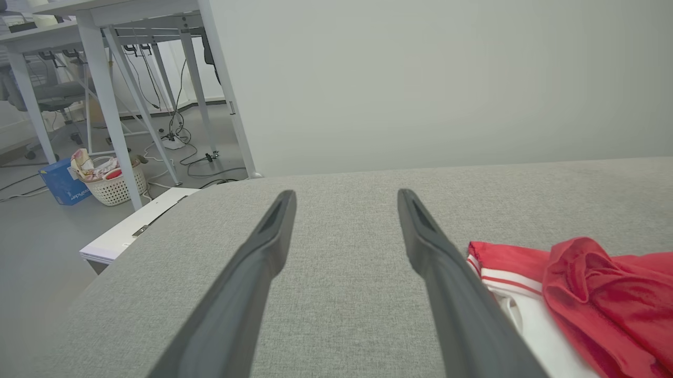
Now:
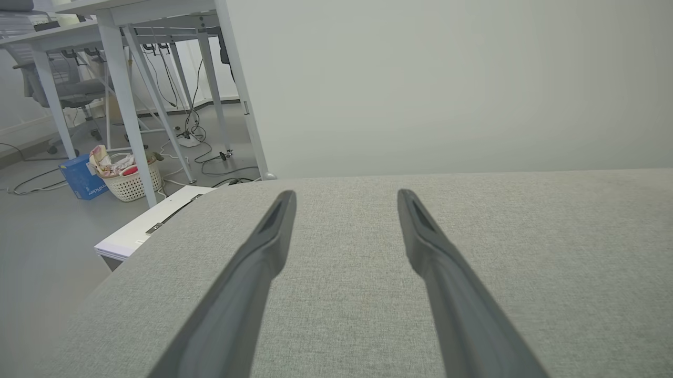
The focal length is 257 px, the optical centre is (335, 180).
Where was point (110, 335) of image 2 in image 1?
[103, 331]
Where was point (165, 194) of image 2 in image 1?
[150, 197]
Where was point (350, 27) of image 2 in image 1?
[333, 27]
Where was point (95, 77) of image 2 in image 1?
[74, 79]
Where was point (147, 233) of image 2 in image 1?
[133, 235]
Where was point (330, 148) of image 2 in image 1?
[317, 146]
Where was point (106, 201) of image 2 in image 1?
[89, 206]
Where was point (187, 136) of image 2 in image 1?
[171, 138]
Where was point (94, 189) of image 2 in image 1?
[77, 194]
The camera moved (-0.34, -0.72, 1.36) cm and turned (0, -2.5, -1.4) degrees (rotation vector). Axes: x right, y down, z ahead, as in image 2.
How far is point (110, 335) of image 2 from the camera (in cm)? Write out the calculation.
Match in image 1: (103, 331)
Lens distortion: too large to triangulate
Estimated depth: about 23.4 cm
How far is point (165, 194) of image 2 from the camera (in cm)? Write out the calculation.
Match in image 1: (150, 197)
Lens distortion: small
With the camera's turn undone = (150, 197) rotated by (0, 2.5, 1.4) degrees = (166, 192)
Parallax in y = 192 - 194 = -2 px, too small to triangulate
Estimated depth: about 125.0 cm
